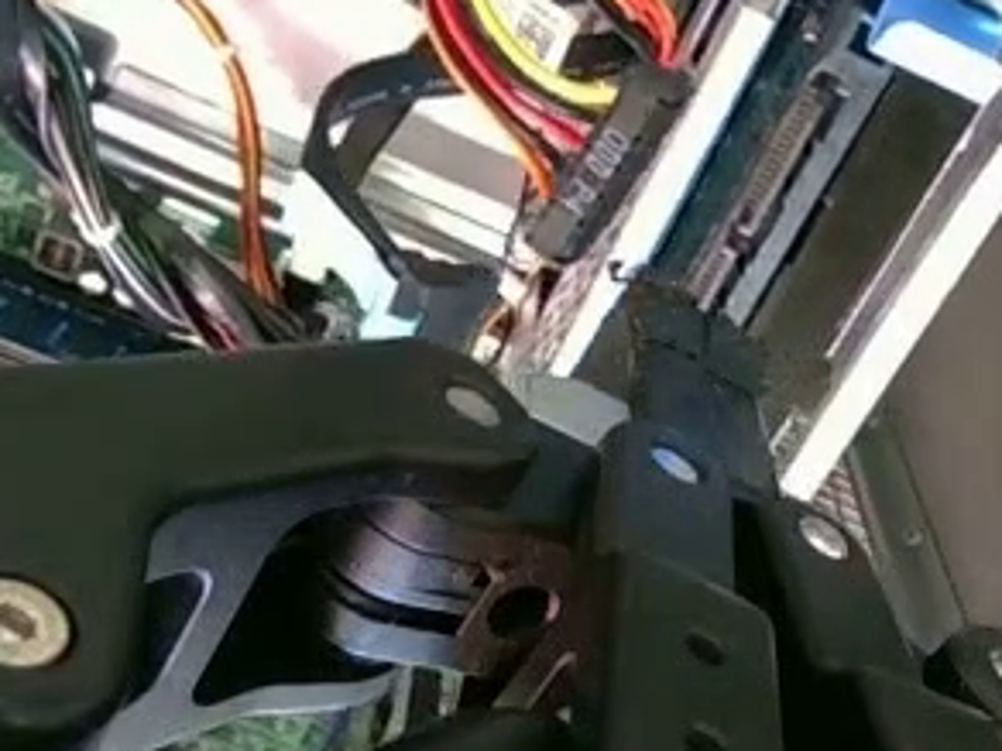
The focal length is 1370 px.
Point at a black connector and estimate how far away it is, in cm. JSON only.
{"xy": [609, 166], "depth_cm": 15.0}
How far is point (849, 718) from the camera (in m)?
0.099
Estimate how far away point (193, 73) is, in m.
0.330
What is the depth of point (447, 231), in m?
0.347
